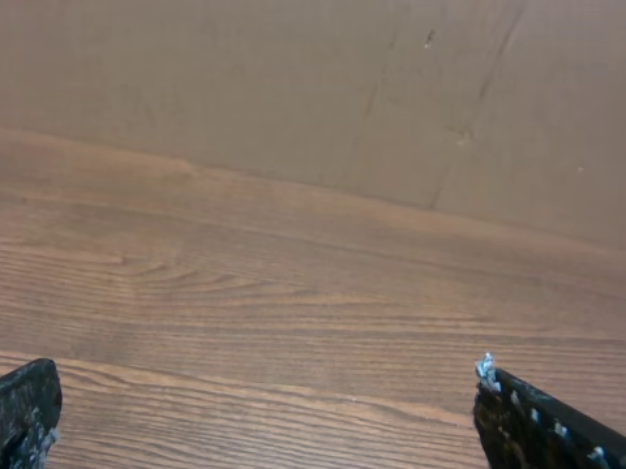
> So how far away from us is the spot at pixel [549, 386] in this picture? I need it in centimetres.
Approximately 38.6cm
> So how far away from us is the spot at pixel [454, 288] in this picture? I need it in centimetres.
Approximately 48.4cm
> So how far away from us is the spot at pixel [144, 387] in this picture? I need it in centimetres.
Approximately 27.0cm
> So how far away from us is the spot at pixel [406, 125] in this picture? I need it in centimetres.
Approximately 60.9cm
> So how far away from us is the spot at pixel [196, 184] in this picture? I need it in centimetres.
Approximately 53.8cm
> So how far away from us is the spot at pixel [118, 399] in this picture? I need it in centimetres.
Approximately 25.8cm
